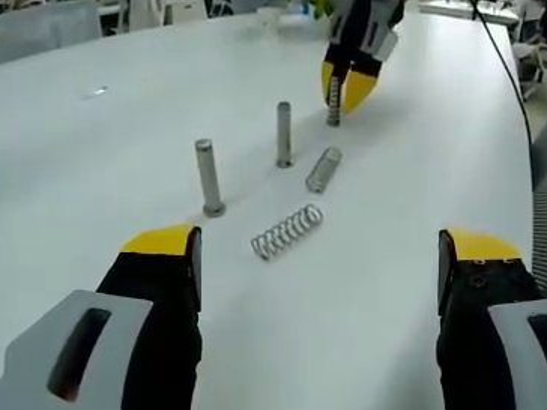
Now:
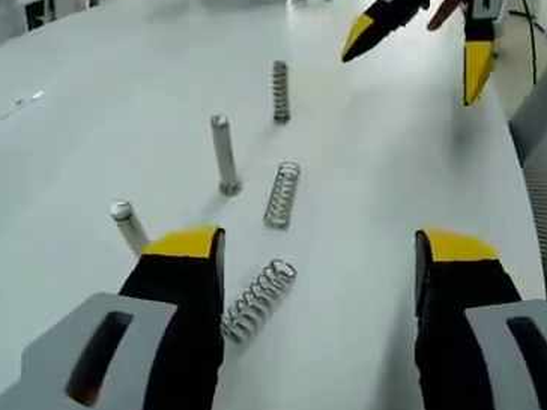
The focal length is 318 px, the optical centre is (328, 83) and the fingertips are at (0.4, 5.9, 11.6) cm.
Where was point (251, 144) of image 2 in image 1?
[304, 136]
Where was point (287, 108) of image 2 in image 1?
[339, 117]
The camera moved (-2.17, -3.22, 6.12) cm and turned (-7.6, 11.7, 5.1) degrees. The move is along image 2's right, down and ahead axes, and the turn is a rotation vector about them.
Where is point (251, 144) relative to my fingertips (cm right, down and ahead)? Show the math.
Match in image 1: (304, 136)
Lens distortion: small
Corrected for the turn = (304, 136) rotated by (7.6, -11.7, -5.1) degrees = (241, 99)
Parallax in y = 99 - 144 = -45 px
Pixels from centre = 99 - 83 = 16 px
Depth = (focal length × move down - pixels from centre × move ahead) / parallax = (318 × (-3.22) - 16 × 6.12) / (-45) = (-1023.96 - 97.92) / (-45) = -1121.88 / (-45) = 24.9 cm
Right of the camera ≈ -6.2 cm
Down from the camera ≈ 4.9 cm
From the fingertips = (right, down, depth) - fingertips = (-6.2, 4.9, 24.9) - (0.4, 5.9, 11.6) = (-6.6, -1.0, 13.3) cm
Between the fingers? no
